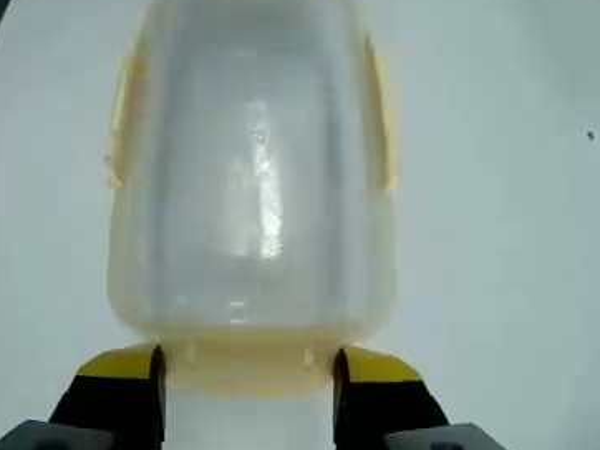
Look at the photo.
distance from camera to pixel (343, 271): 19.4 cm
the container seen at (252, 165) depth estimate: 19.4 cm
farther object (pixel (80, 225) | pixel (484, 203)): Pixel (484, 203)
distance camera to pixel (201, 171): 19.0 cm
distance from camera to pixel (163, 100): 19.0 cm
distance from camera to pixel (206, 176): 19.0 cm
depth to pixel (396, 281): 20.8 cm
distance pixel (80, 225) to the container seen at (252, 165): 11.0 cm
